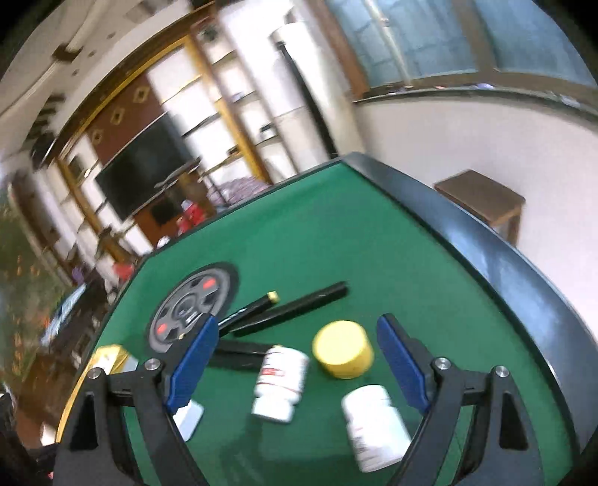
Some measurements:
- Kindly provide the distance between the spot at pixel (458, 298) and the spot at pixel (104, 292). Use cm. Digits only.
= 227
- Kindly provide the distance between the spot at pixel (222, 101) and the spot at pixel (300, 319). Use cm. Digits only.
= 221
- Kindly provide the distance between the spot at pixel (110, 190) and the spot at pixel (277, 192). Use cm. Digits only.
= 246
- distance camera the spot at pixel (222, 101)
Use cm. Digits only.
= 174
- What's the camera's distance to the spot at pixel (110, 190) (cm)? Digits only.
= 190
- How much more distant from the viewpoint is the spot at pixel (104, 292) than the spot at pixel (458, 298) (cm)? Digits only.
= 128
